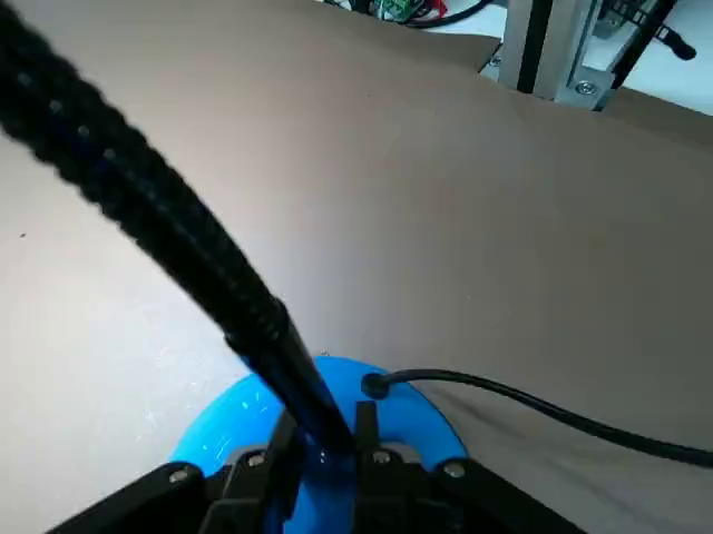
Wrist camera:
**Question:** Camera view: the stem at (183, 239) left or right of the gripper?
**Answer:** Going by the photo, left.

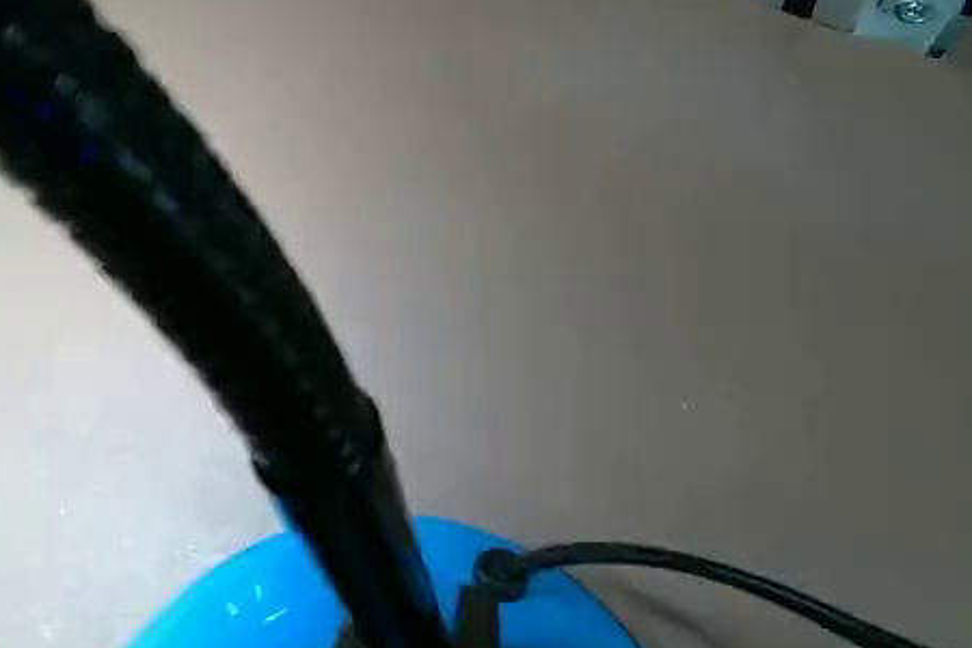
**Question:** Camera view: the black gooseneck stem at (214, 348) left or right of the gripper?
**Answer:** Going by the photo, left.

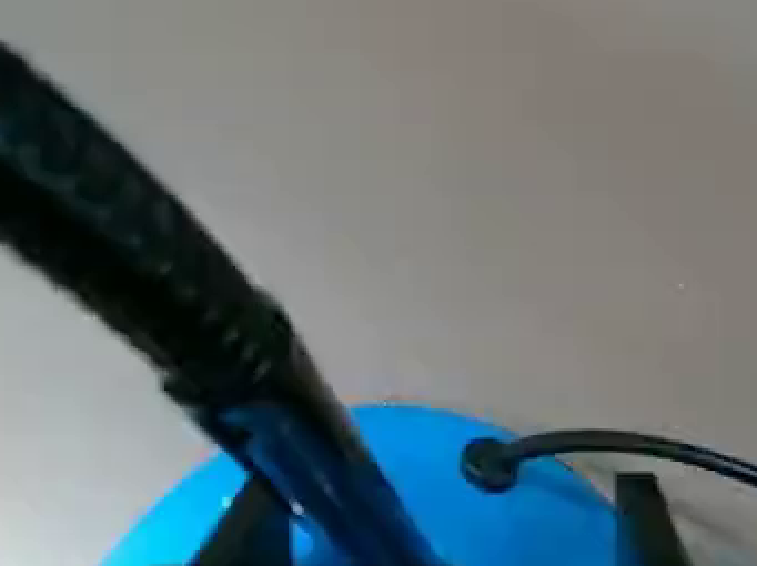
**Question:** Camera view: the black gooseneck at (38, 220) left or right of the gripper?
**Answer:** Going by the photo, left.

